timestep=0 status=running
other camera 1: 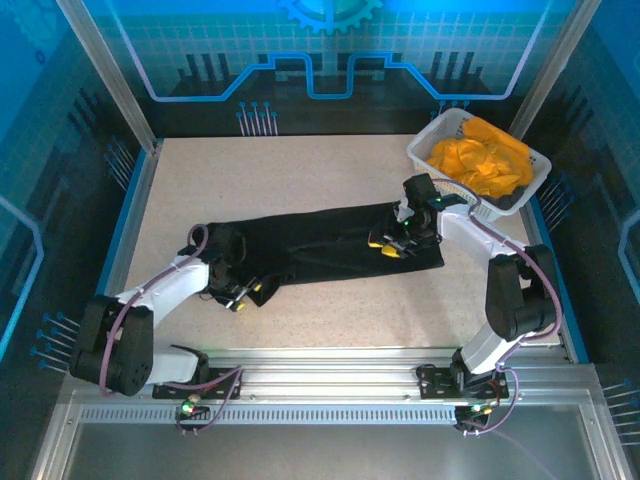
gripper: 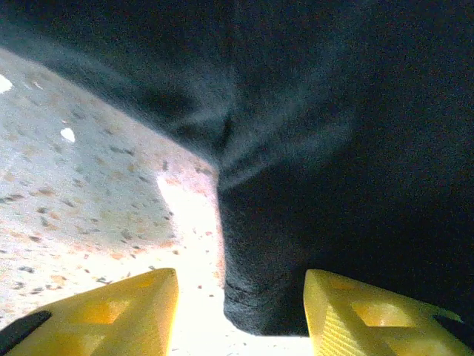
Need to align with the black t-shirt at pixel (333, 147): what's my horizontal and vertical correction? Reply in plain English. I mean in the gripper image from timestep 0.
In the wrist camera view, aligning the jaws with the black t-shirt at pixel (333, 147) takes a move of 2.8 centimetres to the right and 4.0 centimetres up.
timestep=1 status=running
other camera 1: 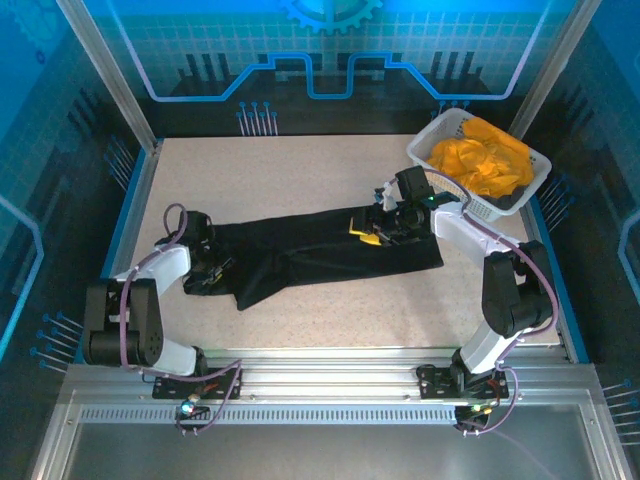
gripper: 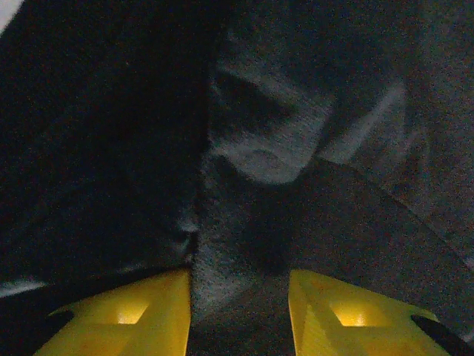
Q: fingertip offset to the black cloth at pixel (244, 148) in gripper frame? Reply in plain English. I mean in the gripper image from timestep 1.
The three-part move needed to put the fingertips on the black cloth at pixel (244, 148) is 0.1 centimetres to the right, 4.2 centimetres up and 1.0 centimetres forward.
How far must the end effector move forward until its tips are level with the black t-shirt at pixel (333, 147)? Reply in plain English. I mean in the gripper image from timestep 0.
Only counting the approach direction, the black t-shirt at pixel (333, 147) is forward of the fingertip plane by 1.7 centimetres.
